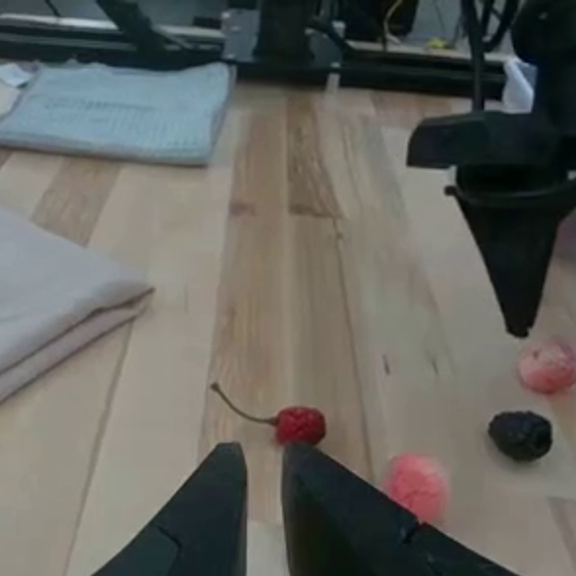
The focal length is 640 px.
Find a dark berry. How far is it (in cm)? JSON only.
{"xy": [520, 432], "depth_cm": 28.2}
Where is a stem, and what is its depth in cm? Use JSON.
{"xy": [302, 424], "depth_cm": 28.3}
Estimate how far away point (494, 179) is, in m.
0.27
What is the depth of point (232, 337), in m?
0.34
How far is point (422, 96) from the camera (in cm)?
65.2
